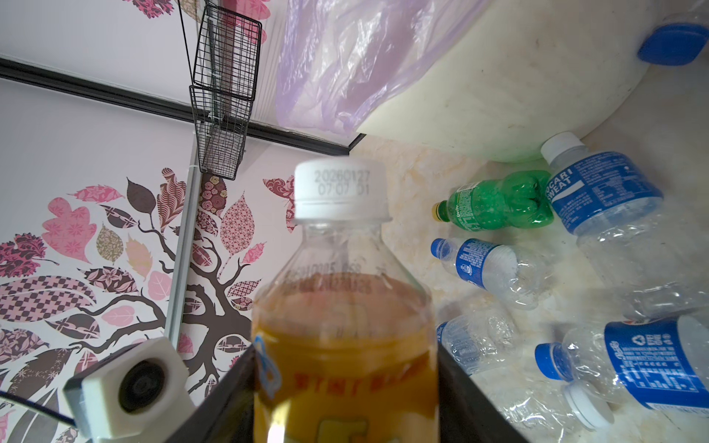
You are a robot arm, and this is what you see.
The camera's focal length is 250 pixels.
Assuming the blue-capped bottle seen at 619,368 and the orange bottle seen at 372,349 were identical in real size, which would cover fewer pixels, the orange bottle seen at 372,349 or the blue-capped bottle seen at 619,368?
the blue-capped bottle
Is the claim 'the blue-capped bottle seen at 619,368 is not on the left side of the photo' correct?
yes
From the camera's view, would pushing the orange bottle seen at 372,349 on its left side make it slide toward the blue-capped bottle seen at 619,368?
yes
